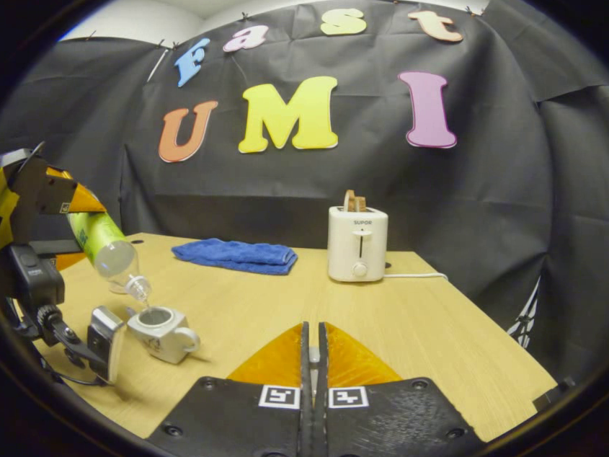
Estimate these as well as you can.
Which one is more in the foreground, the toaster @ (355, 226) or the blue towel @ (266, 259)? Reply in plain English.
The toaster is closest.
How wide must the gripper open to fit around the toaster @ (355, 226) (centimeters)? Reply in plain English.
It measures about 12.1 cm.
